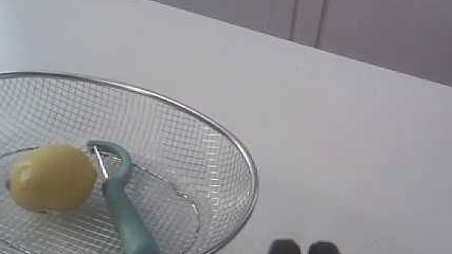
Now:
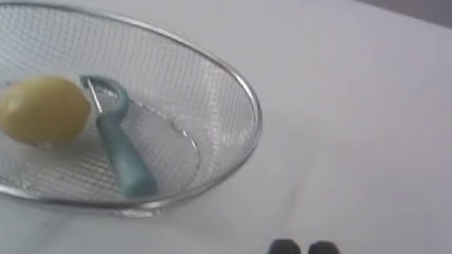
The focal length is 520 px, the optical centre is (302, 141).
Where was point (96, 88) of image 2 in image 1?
[102, 153]
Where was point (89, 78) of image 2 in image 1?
[95, 145]
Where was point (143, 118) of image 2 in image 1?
[146, 181]
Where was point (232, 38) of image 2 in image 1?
[230, 100]
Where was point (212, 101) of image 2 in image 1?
[212, 165]
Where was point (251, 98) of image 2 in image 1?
[248, 162]
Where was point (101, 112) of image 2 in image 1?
[106, 178]
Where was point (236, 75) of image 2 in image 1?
[234, 139]
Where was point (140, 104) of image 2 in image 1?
[143, 167]
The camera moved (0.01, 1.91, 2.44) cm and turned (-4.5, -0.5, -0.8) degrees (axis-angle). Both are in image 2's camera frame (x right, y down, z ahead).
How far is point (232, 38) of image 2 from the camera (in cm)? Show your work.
Match in image 1: (230, 100)
Lens distortion: small
Corrected for the turn = (230, 100) rotated by (4.5, 0.5, 0.8) degrees = (235, 58)
Disparity in y = 58 - 38 = 20 px
Pixels from centre = 58 - 141 = -83 px
Depth = (focal length · move down - pixels from centre · move ahead) / disparity = (520 · 1.91 - (-83) · 2.44) / 20 = (993.2 - (-202.52)) / 20 = 1195.72 / 20 = 59.8 cm
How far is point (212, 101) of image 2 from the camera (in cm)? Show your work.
Match in image 1: (212, 165)
Lens distortion: small
Corrected for the turn = (212, 165) rotated by (4.5, 0.5, 0.8) degrees = (217, 123)
Disparity in y = 123 - 101 = 22 px
Pixels from centre = 123 - 141 = -18 px
Depth = (focal length · move down - pixels from centre · move ahead) / disparity = (520 · 1.91 - (-18) · 2.44) / 22 = (993.2 - (-43.92)) / 22 = 1037.12 / 22 = 47.1 cm
